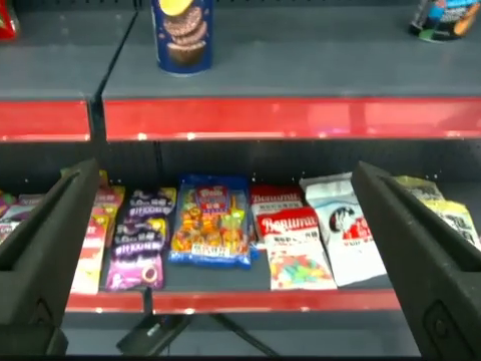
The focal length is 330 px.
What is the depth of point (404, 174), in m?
0.812
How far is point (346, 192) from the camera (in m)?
0.727
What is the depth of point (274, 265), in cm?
64.0
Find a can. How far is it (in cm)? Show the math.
Pixel: (181, 16)
Opposite edges: (154, 37), (211, 37)
Size in pixels = 211 - 154 = 57 px
Physical size ≈ 6.0 cm
Distance = focal length · physical size / size in pixels = 330 · 6.0 / 57 = 34.7 cm
